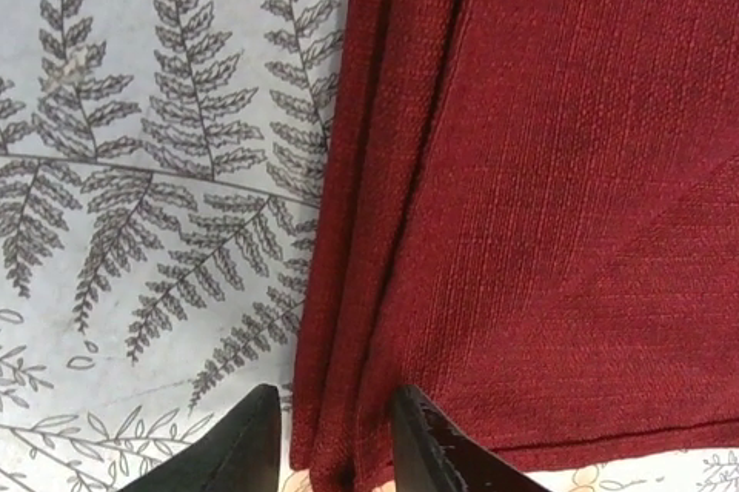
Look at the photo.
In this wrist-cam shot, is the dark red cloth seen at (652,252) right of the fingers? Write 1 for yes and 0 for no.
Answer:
1
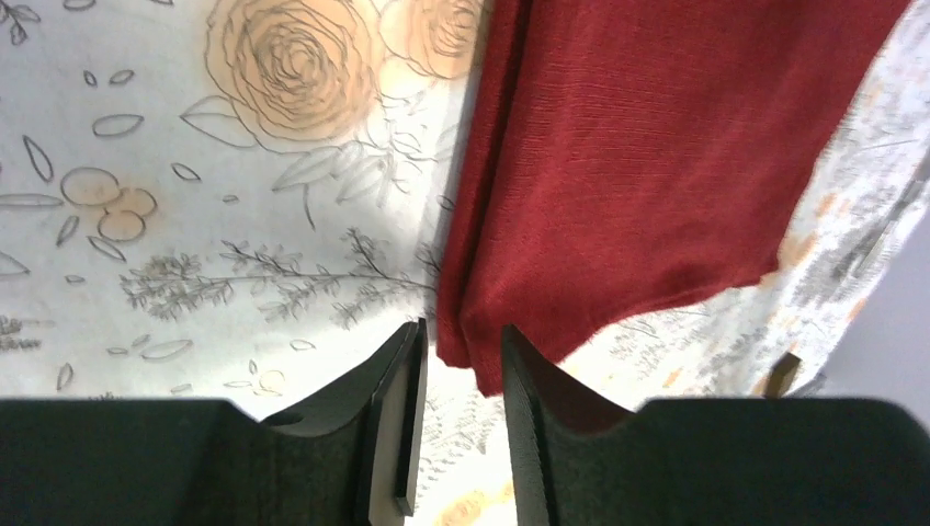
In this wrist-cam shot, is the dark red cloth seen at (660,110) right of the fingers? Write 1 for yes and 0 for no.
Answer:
1
